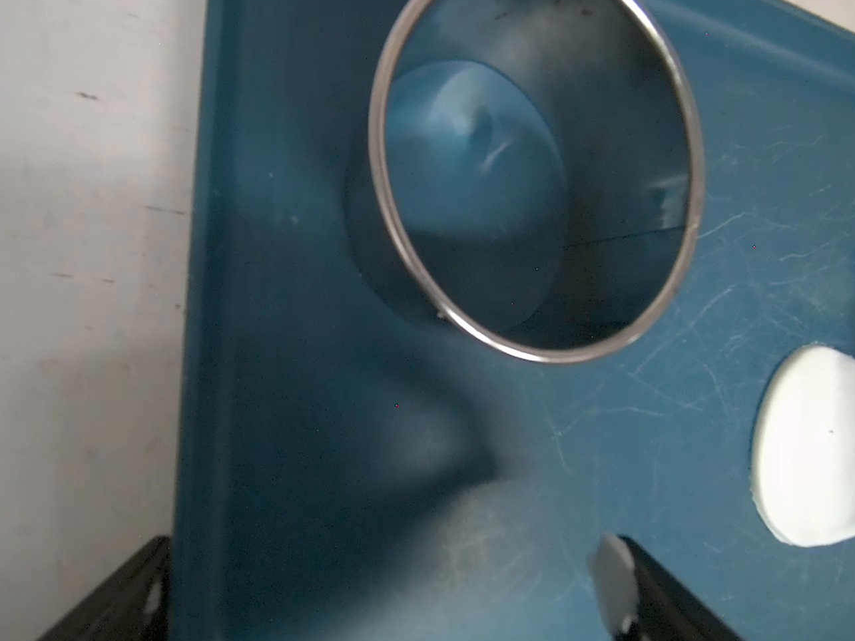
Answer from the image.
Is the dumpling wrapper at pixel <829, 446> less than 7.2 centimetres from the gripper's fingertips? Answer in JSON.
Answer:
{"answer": false}
